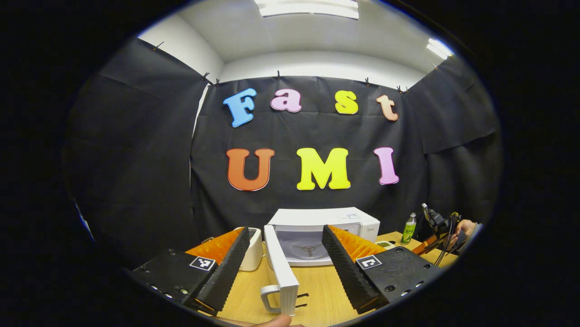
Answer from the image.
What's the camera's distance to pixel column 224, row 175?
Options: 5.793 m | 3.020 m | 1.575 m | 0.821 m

0.821 m

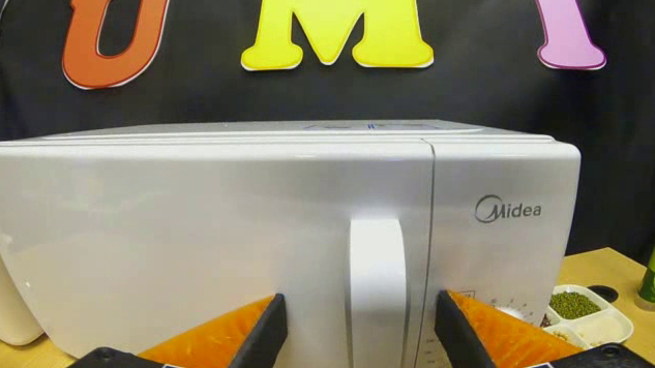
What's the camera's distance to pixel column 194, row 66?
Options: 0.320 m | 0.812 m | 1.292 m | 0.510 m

0.510 m

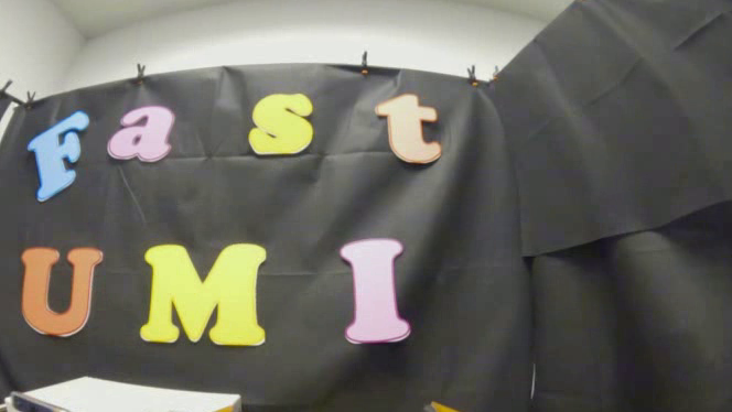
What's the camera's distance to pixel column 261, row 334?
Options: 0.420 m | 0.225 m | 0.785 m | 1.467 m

0.785 m

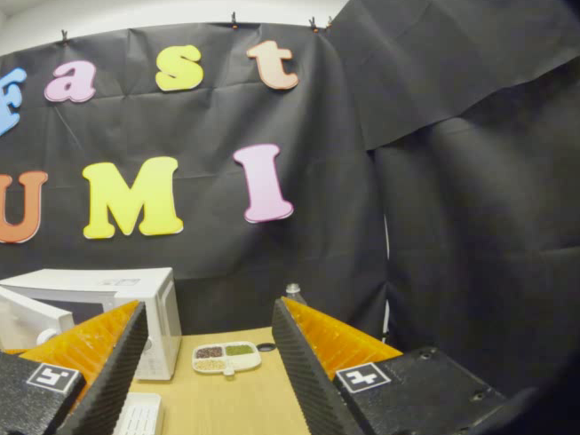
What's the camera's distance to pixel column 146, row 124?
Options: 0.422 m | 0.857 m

0.857 m

